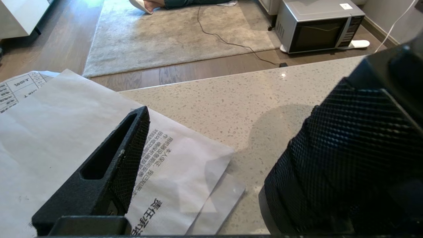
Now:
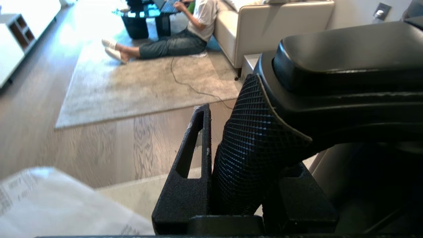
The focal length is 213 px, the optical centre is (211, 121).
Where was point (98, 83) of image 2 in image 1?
[122, 33]
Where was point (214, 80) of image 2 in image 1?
[245, 30]
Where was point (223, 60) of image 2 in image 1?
[255, 9]
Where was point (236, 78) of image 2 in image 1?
[269, 28]
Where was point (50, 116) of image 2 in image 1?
[77, 66]
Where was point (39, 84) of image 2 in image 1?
[65, 35]
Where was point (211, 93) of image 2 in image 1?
[241, 44]
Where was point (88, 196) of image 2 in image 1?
[105, 96]
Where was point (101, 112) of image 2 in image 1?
[126, 63]
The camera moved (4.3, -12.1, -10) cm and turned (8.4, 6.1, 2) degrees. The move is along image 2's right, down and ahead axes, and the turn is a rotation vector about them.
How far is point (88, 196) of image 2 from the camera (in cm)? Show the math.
Match in image 1: (105, 96)
Lens distortion: small
Corrected for the turn = (105, 96) rotated by (-8.4, -6.1, -2) degrees = (75, 131)
Parallax in y = 131 - 196 = -65 px
Pixels from centre = 131 - 121 = 10 px
Depth = (focal length · move down - pixels from centre · move ahead) / parallax = (213 · (-12.1) - 10 · (-10)) / (-65) = (-2577.3 - (-100)) / (-65) = -2477.3 / (-65) = 38.1 cm
